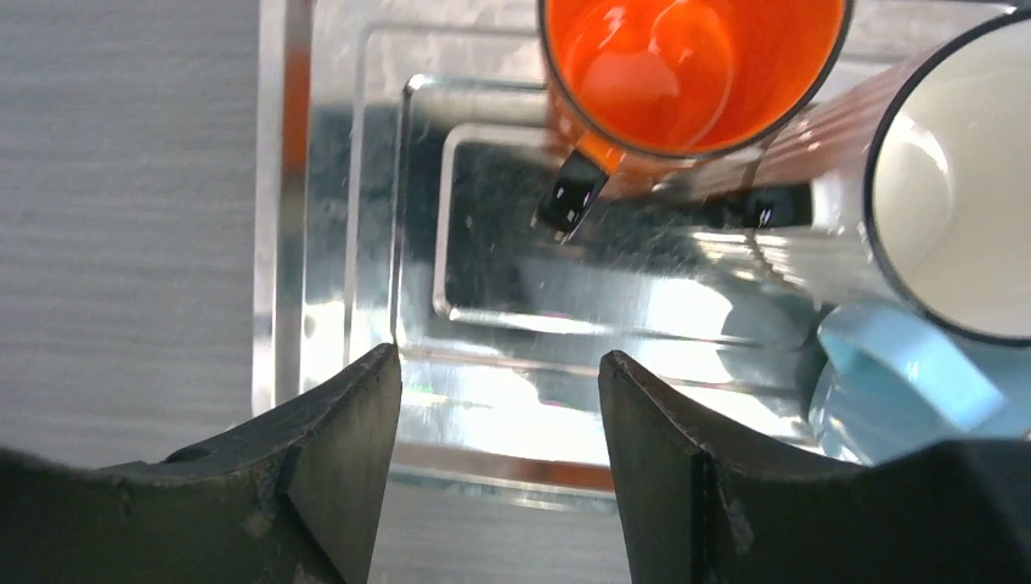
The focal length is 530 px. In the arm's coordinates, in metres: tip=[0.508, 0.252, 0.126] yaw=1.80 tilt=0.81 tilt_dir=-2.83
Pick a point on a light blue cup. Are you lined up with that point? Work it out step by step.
Light blue cup: pixel (900, 389)
Going straight down, the gripper lands at: (522, 320)
Offset right in the image ≈ 0.121 m
Offset up in the image ≈ -0.011 m
Image right, in the arm's axes = (cos(yaw), sin(yaw)) = (cos(1.80), sin(1.80)) = (-0.227, 0.974)
Image up, in the arm's axes = (-sin(yaw), cos(yaw)) = (-0.974, -0.227)
Move = offset right × image right + offset up × image up = 0.121 × (-0.227, 0.974) + (-0.011) × (-0.974, -0.227) = (-0.017, 0.120) m
New position = tip + move = (0.508, 0.252) + (-0.017, 0.120) = (0.491, 0.372) m
Distance to move = √((-0.017)² + 0.120²) = 0.121 m
Lined up (within 0.02 m)? 0.121 ≥ 0.02, so no
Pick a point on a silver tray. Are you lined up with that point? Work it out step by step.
Silver tray: pixel (339, 243)
Going straight down, the gripper lands at: (522, 320)
Offset right in the image ≈ -0.089 m
Offset up in the image ≈ 0.037 m
Image right, in the arm's axes = (cos(yaw), sin(yaw)) = (cos(1.80), sin(1.80)) = (-0.227, 0.974)
Image up, in the arm's axes = (-sin(yaw), cos(yaw)) = (-0.974, -0.227)
Move = offset right × image right + offset up × image up = -0.089 × (-0.227, 0.974) + 0.037 × (-0.974, -0.227) = (-0.016, -0.095) m
New position = tip + move = (0.508, 0.252) + (-0.016, -0.095) = (0.492, 0.157) m
Distance to move = √((-0.016)² + (-0.095)²) = 0.096 m
Lined up (within 0.02 m)? 0.096 ≥ 0.02, so no
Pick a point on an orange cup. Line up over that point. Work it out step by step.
Orange cup: pixel (681, 62)
Going straight down, the gripper lands at: (522, 320)
Offset right in the image ≈ 0.070 m
Offset up in the image ≈ 0.113 m
Image right, in the arm's axes = (cos(yaw), sin(yaw)) = (cos(1.80), sin(1.80)) = (-0.227, 0.974)
Image up, in the arm's axes = (-sin(yaw), cos(yaw)) = (-0.974, -0.227)
Move = offset right × image right + offset up × image up = 0.070 × (-0.227, 0.974) + 0.113 × (-0.974, -0.227) = (-0.126, 0.043) m
New position = tip + move = (0.508, 0.252) + (-0.126, 0.043) = (0.382, 0.295) m
Distance to move = √((-0.126)² + 0.043²) = 0.133 m
Lined up already (within 0.02 m)? 0.133 ≥ 0.02, so no
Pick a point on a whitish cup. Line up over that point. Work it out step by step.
Whitish cup: pixel (961, 183)
Going straight down, the gripper lands at: (522, 320)
Offset right in the image ≈ 0.182 m
Offset up in the image ≈ 0.060 m
Image right, in the arm's axes = (cos(yaw), sin(yaw)) = (cos(1.80), sin(1.80)) = (-0.227, 0.974)
Image up, in the arm's axes = (-sin(yaw), cos(yaw)) = (-0.974, -0.227)
Move = offset right × image right + offset up × image up = 0.182 × (-0.227, 0.974) + 0.060 × (-0.974, -0.227) = (-0.100, 0.164) m
New position = tip + move = (0.508, 0.252) + (-0.100, 0.164) = (0.408, 0.416) m
Distance to move = √((-0.100)² + 0.164²) = 0.192 m
Lined up already (within 0.02 m)? 0.192 ≥ 0.02, so no
